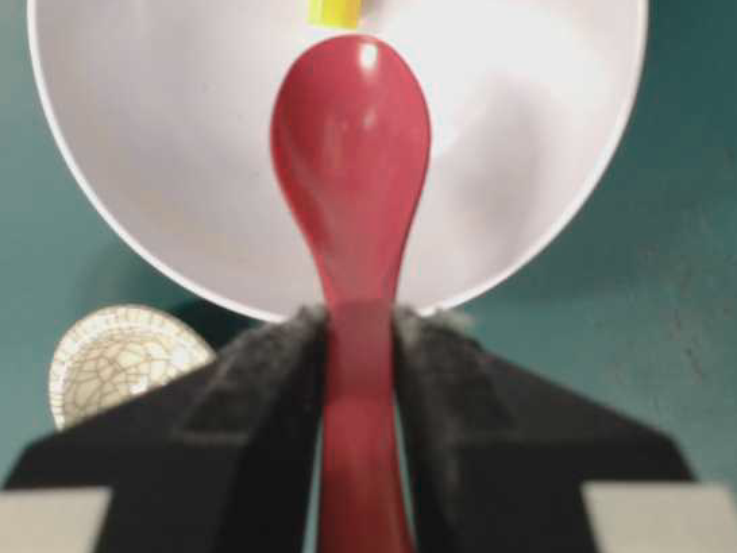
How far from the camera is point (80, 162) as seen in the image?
222mm

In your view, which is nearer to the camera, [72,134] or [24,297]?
[72,134]

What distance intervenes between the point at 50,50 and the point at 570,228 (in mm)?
161

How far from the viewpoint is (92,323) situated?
11.08 inches

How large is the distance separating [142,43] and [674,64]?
0.153 metres

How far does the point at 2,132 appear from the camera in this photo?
29.2 cm

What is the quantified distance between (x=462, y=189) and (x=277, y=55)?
0.225 feet

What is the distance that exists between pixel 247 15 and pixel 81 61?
0.054 metres

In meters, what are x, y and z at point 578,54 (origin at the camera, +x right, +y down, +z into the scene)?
(0.054, -0.057, 0.224)

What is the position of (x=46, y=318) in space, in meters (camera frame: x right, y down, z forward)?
(-0.114, 0.015, 0.312)

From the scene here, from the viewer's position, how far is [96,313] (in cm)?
28.1

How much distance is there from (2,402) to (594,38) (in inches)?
9.59

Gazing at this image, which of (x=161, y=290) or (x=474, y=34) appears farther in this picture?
(x=161, y=290)

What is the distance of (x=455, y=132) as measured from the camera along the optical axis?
0.258 metres

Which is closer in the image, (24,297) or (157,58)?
(157,58)

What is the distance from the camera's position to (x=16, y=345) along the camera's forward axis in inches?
12.48

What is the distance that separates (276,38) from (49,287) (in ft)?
0.402

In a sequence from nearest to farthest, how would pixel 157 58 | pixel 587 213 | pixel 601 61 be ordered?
pixel 601 61 < pixel 157 58 < pixel 587 213

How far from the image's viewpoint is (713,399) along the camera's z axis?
290 millimetres

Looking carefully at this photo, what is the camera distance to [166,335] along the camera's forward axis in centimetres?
27.5

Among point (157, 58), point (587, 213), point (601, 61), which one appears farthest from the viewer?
point (587, 213)

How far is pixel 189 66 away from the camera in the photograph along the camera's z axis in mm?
251

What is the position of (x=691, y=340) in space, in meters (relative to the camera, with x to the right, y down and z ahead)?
(0.105, 0.021, 0.285)
